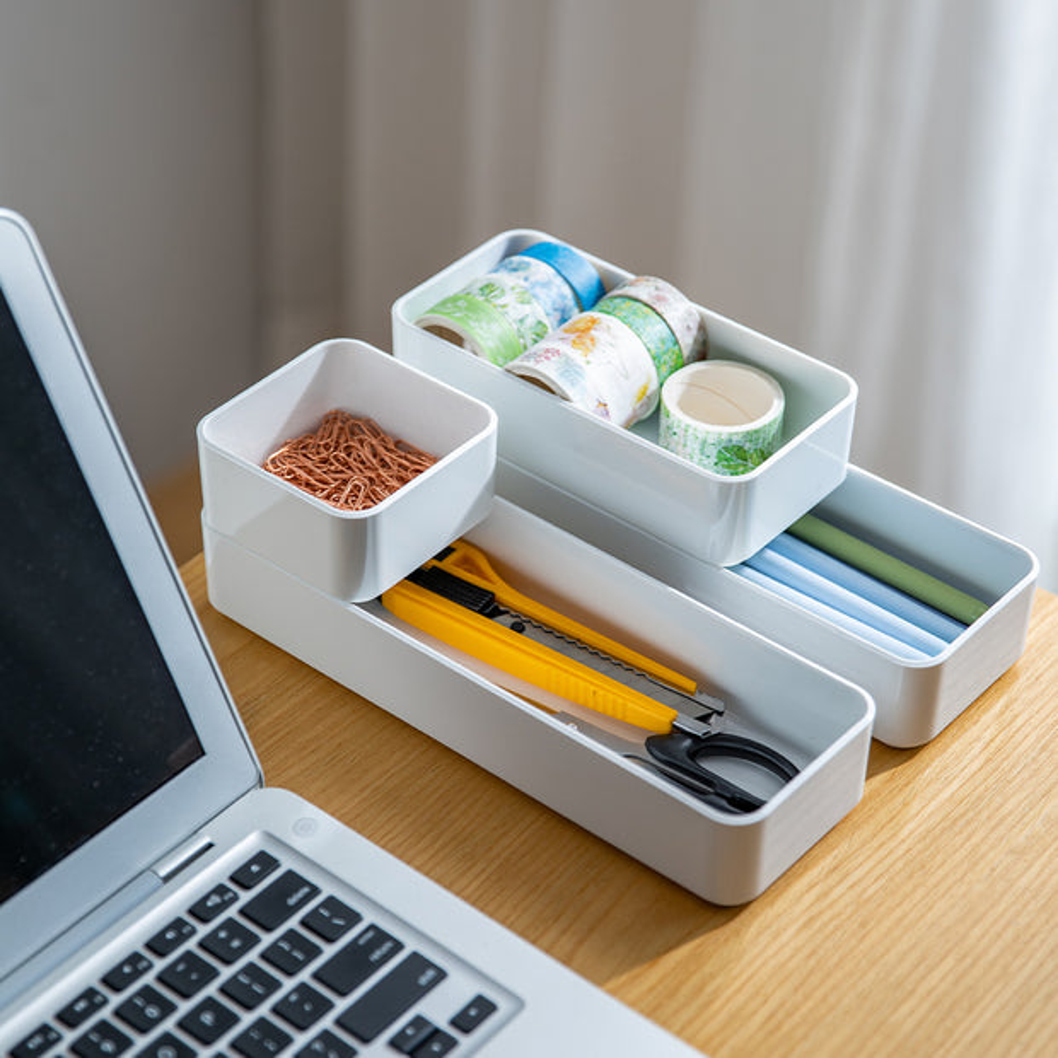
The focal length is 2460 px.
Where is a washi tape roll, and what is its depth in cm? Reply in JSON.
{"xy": [599, 366], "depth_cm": 85.9}
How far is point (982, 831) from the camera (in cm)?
79.1
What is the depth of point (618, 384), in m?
0.864
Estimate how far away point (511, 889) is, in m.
0.767
